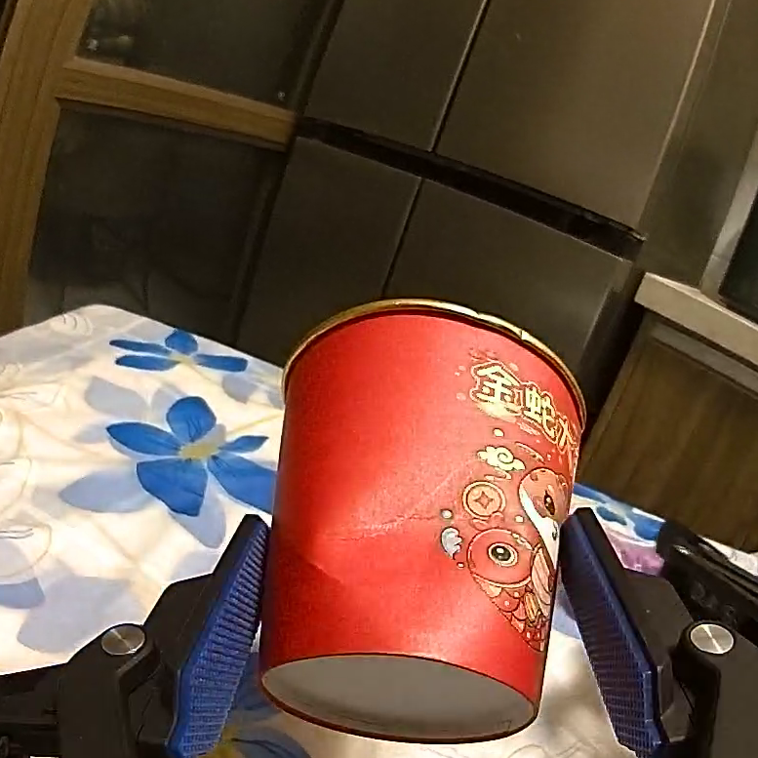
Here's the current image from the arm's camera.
- the red paper cup real width (inches): 2.2
- the red paper cup distance to camera (inches): 3.9
